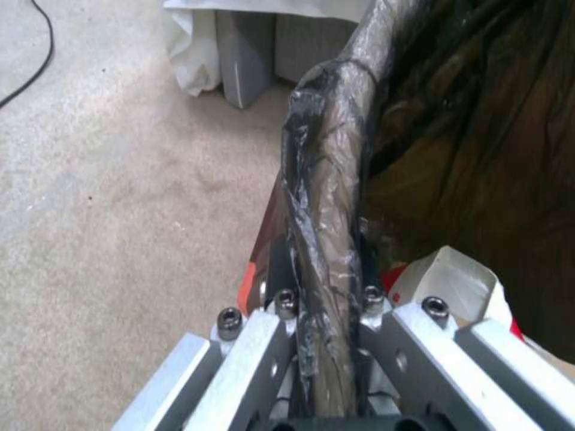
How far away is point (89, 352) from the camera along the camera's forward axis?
370 millimetres

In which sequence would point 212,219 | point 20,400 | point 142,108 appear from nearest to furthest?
point 20,400 → point 212,219 → point 142,108

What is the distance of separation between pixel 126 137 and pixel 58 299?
27.4 centimetres

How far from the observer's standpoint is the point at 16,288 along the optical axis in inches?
16.20

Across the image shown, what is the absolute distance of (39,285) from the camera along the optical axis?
0.42 metres

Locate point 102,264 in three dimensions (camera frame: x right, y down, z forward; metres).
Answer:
(-0.277, 0.053, 0.436)

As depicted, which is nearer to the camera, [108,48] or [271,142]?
[271,142]

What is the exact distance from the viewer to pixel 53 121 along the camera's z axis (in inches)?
23.79

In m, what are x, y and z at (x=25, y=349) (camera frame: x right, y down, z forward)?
(-0.334, 0.128, 0.370)

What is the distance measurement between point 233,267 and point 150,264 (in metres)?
0.12

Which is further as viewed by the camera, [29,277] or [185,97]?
[185,97]

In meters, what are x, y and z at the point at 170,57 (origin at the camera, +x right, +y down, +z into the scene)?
(-0.235, -0.243, 0.590)

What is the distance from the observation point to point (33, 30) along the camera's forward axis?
801mm

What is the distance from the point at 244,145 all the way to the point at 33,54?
2.021 ft

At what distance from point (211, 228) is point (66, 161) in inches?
12.37

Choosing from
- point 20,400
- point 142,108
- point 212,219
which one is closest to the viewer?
point 20,400

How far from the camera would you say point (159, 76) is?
704mm

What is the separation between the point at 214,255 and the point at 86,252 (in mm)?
196

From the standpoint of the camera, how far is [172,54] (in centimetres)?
58.1

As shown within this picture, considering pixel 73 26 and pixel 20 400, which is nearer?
pixel 20 400

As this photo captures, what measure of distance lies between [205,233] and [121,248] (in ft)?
0.42

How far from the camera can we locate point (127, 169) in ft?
1.77

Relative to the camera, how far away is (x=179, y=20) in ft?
1.60
